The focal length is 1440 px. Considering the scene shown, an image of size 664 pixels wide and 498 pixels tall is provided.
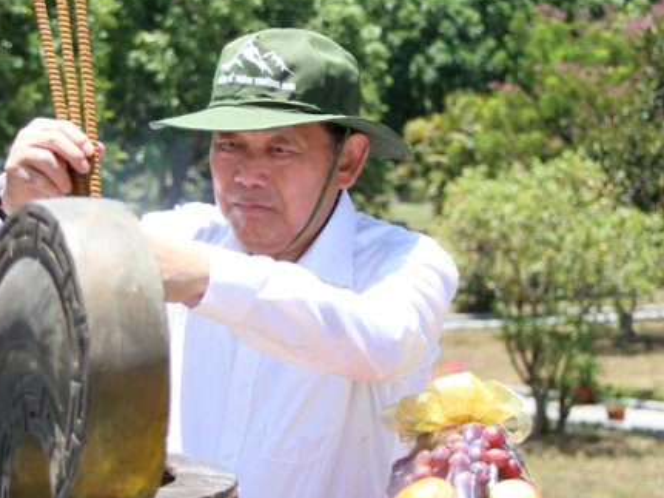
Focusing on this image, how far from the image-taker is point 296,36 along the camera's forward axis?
272 cm

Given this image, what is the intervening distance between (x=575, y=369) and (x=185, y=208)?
502 inches

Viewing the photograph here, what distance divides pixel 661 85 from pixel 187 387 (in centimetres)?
1947

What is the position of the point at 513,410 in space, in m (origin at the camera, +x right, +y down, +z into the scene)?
(0.29, 0.26, 2.32)

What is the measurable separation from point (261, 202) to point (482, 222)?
11.7 metres

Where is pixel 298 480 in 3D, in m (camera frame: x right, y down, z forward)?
(-0.06, 0.42, 2.61)

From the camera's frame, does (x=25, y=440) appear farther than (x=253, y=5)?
No

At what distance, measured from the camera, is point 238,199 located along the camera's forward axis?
2.69 m

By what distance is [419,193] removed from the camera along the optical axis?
42.3 meters

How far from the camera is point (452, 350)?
20.7 m

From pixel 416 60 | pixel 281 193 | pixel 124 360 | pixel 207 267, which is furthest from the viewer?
pixel 416 60

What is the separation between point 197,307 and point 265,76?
68 cm

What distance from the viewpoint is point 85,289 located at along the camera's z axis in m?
1.23

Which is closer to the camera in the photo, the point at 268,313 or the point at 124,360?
the point at 124,360

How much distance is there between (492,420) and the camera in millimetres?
2306

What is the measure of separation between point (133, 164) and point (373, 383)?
19.7 m

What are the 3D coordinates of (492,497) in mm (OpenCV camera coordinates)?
(241, 374, 2191)

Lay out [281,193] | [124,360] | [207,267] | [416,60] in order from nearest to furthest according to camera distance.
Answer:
[124,360], [207,267], [281,193], [416,60]

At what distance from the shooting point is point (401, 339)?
2.34m

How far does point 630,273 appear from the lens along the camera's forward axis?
568 inches

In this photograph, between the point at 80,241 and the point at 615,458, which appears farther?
the point at 615,458

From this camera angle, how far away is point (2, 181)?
243cm

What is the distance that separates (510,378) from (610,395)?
1886 mm
